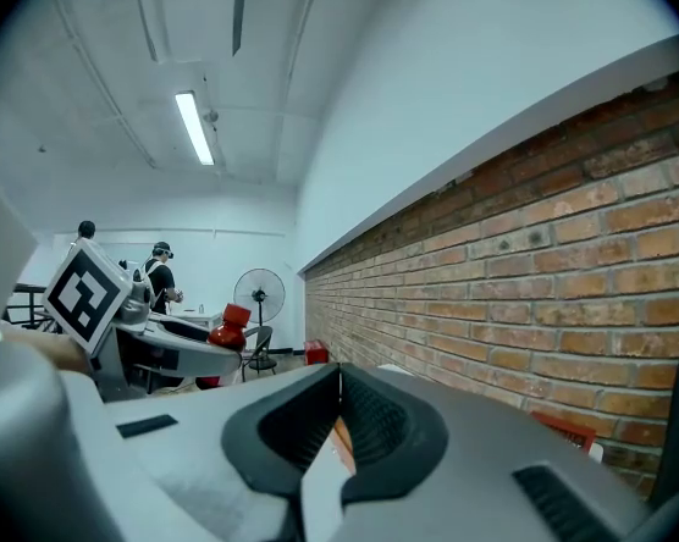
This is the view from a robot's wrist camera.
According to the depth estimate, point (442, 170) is 0.43 meters from the camera.
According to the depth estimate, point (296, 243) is 2.90 meters from the camera.
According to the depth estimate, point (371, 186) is 0.74 meters from the camera.
